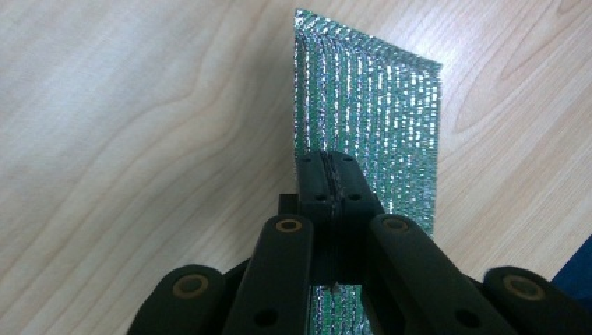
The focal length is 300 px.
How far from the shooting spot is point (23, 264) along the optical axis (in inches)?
5.53

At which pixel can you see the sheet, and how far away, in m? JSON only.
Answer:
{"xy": [370, 98], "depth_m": 0.134}

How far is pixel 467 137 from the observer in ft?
0.558

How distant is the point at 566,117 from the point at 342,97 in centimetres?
15.0

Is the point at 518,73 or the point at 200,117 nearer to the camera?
the point at 200,117

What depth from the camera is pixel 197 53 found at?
140 millimetres

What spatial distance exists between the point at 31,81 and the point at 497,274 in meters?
0.179

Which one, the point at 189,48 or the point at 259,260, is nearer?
the point at 259,260

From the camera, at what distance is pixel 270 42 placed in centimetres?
14.4

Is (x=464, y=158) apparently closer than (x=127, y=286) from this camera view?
No

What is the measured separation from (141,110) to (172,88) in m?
0.017

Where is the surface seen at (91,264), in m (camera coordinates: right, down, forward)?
(-0.099, 0.047, 0.146)

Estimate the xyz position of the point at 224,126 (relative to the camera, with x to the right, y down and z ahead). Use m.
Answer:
(-0.035, -0.020, 0.147)

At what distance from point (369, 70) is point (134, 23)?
10.5 cm

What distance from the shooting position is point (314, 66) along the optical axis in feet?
0.401

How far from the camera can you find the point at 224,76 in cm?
14.3

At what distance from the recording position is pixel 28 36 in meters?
0.127

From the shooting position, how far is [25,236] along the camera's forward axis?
139 mm
